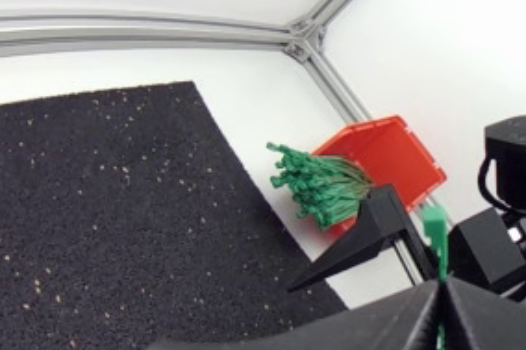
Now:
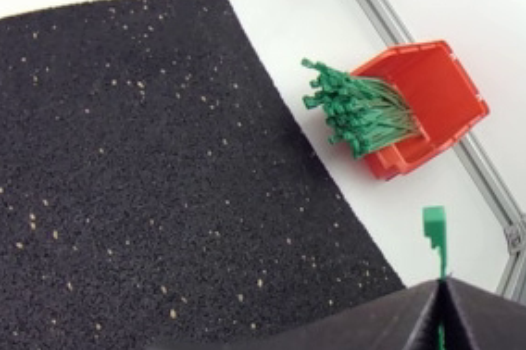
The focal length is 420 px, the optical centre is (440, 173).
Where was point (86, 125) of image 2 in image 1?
[80, 204]
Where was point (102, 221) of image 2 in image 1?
[99, 288]
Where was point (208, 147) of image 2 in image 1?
[188, 225]
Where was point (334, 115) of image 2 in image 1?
[298, 192]
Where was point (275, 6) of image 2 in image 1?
[240, 94]
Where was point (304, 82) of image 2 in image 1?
[270, 164]
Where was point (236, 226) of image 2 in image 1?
[218, 294]
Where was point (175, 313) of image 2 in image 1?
out of view
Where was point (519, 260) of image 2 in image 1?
hidden
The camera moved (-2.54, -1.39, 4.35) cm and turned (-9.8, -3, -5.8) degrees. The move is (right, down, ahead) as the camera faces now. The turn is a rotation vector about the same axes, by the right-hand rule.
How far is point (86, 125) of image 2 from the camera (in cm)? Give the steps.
In image 1: (80, 204)
Lens distortion: too large to triangulate
Depth by eye ≈ 25.1 cm
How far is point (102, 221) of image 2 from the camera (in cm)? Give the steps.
In image 1: (99, 288)
Lens distortion: too large to triangulate
Depth by eye ≈ 24.0 cm
